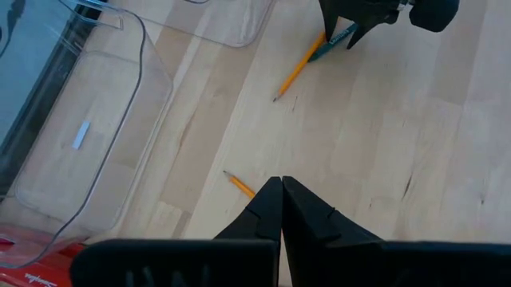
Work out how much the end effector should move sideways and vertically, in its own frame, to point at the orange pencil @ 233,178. Left 4.1 cm; down 9.3 cm.
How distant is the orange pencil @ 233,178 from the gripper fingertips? Roughly 21.8 cm.
